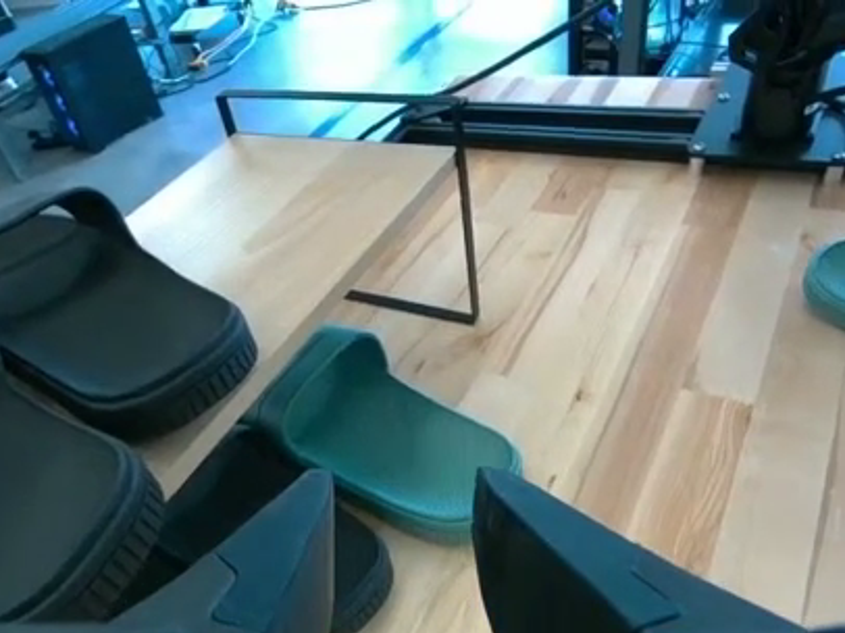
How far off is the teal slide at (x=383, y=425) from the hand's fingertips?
339 millimeters
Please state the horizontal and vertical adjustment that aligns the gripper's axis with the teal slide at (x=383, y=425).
right: 14 millimeters / down: 124 millimeters
